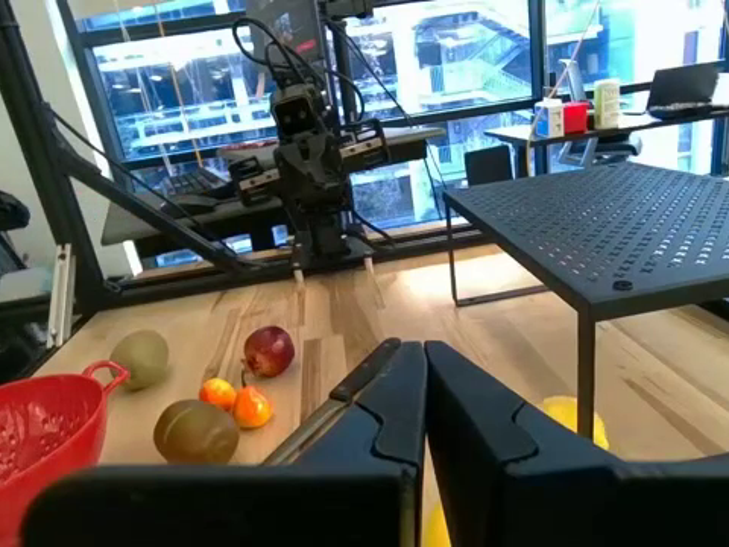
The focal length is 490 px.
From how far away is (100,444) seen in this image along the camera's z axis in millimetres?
350

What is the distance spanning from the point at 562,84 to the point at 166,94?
2807 mm

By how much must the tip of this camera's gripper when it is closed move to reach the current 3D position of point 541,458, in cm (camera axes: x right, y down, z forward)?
(0.6, 0.3, -5.2)

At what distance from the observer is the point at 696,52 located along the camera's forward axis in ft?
11.134

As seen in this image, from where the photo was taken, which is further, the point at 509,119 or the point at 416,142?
the point at 509,119

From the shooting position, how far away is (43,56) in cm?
316.0

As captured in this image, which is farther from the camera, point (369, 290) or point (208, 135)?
point (208, 135)

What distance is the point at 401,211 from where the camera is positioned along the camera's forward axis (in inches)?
143.63

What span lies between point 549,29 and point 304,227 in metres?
3.338

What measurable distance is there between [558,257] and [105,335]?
59.5 cm

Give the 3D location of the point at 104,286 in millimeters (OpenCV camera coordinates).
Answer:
(-386, 19, 744)

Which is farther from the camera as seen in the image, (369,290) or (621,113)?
(621,113)

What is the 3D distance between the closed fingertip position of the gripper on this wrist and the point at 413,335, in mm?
425

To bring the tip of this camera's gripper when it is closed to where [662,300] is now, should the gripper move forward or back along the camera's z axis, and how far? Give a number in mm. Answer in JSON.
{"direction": "forward", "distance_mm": 131}

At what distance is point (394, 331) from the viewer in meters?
0.544

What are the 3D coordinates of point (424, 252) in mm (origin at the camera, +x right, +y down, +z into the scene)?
(95, -32, 776)

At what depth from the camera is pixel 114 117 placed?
3556 mm

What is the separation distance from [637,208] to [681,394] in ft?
0.483

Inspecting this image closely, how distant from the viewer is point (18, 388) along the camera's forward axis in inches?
15.60

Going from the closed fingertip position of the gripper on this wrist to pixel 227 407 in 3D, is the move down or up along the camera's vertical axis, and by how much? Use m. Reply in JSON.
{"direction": "down", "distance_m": 0.097}

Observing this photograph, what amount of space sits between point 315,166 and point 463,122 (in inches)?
130.14

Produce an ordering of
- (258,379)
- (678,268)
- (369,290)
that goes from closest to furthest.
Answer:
1. (678,268)
2. (258,379)
3. (369,290)

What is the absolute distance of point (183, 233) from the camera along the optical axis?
2.397 feet

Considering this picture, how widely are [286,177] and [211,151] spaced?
3.308 meters

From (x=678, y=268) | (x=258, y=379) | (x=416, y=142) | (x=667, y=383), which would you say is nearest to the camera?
(x=678, y=268)

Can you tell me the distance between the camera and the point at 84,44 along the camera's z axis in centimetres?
342.1

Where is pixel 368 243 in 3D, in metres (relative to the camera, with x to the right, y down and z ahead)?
(0.007, -0.047, 0.782)
